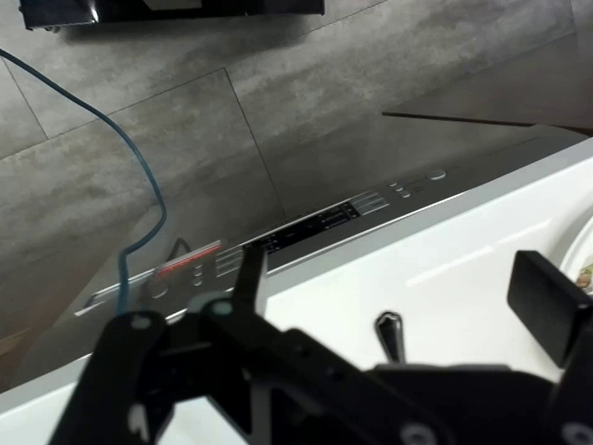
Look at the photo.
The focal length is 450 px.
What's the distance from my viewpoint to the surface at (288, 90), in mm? 1145
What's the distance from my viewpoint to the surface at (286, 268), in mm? 407
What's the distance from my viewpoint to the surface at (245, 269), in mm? 138
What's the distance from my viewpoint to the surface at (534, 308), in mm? 142
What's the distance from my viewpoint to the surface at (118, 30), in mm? 1041
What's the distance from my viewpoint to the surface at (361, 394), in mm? 77
